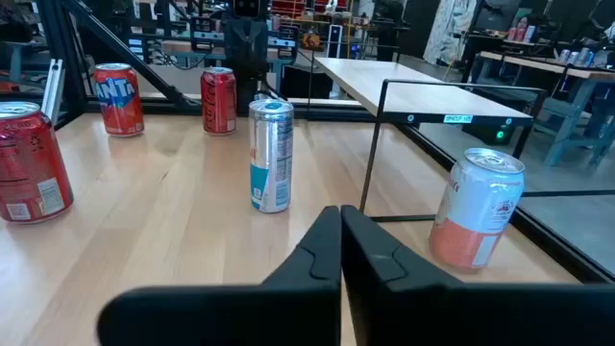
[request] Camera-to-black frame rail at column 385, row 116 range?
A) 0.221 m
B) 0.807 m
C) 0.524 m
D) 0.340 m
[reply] D) 0.340 m
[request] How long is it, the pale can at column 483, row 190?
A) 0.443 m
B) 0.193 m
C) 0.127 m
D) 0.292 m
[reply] C) 0.127 m
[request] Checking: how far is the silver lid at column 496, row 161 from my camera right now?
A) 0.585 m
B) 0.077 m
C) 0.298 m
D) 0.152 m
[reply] C) 0.298 m
